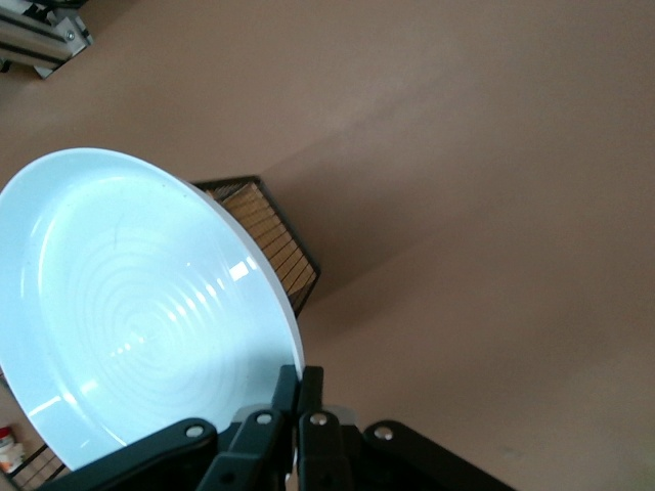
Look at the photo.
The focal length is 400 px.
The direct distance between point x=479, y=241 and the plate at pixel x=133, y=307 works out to 43.0 centimeters.
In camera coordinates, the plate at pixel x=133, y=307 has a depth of 18.6 centimeters.
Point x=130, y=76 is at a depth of 51.7 centimeters.
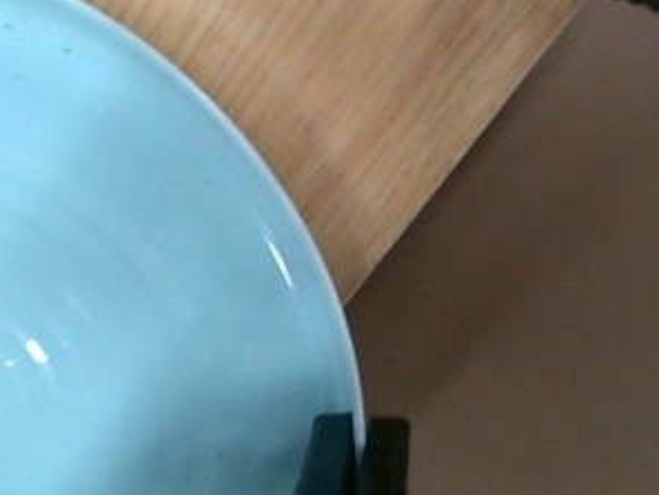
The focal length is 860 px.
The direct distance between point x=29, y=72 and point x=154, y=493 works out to 9.0 centimeters.
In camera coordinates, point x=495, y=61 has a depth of 15.4 centimeters.
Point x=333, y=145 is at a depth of 16.4 centimeters.
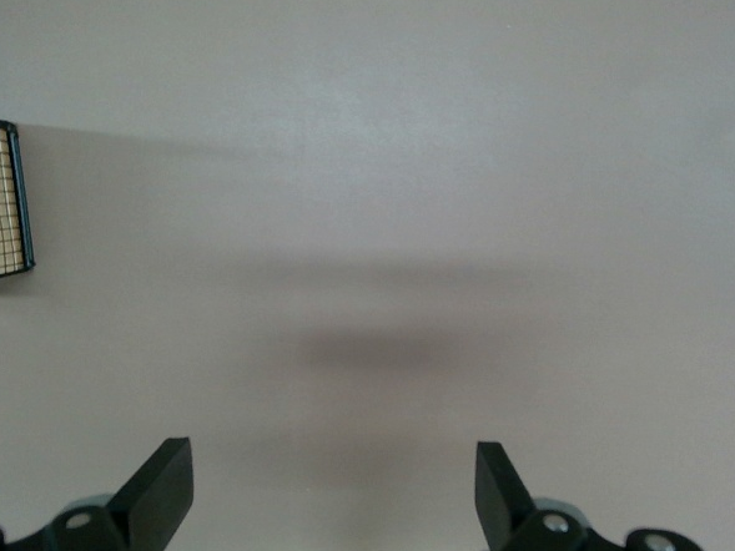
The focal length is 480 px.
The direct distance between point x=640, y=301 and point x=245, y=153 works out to 46.5 centimeters.
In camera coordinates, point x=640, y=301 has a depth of 53.8 centimeters.
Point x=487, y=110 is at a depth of 50.2 centimeters.
